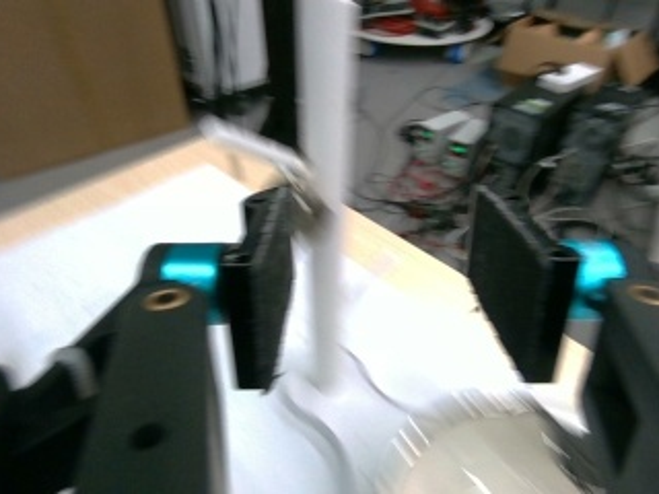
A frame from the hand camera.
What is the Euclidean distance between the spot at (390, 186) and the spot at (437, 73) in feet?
3.9 ft
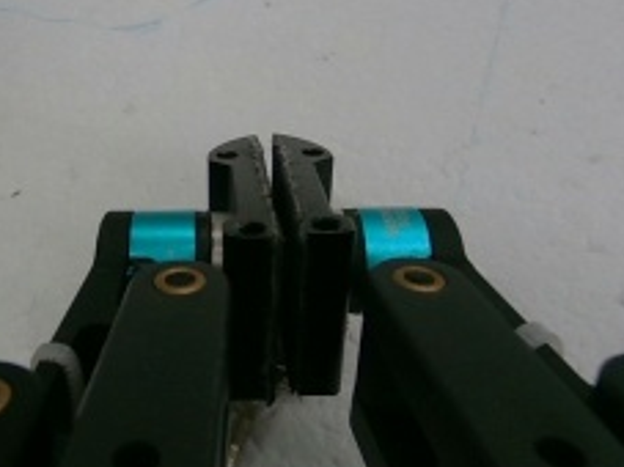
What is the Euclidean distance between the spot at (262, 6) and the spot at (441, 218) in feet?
0.3 ft
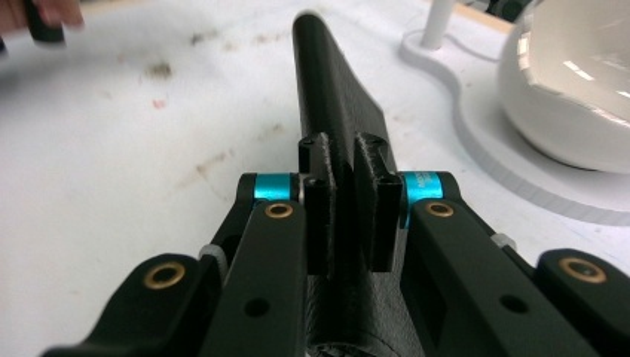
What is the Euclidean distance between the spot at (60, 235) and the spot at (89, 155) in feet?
0.2 ft
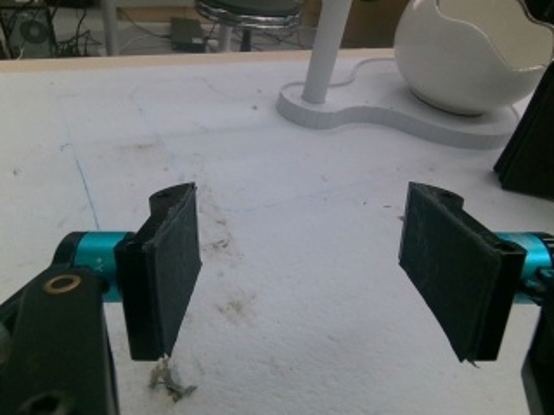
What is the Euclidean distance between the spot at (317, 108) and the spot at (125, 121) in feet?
0.5 ft
